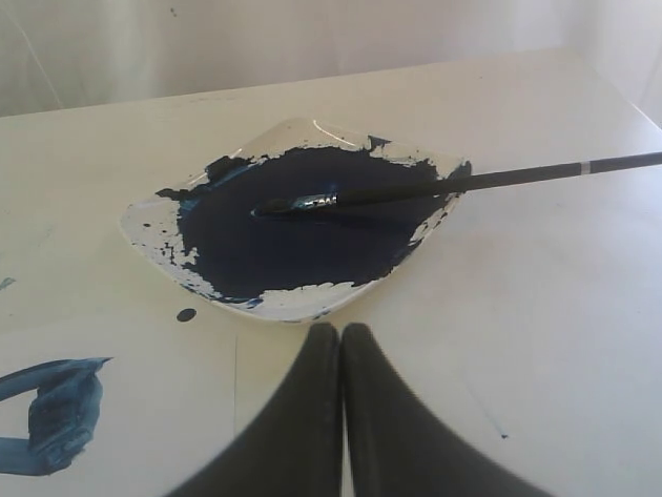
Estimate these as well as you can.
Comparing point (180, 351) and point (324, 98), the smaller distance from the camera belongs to point (180, 351).
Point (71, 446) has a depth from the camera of 11.9 inches.
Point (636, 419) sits 10.4 inches from the camera.
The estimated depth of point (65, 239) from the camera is 18.7 inches.
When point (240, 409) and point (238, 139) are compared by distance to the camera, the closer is point (240, 409).
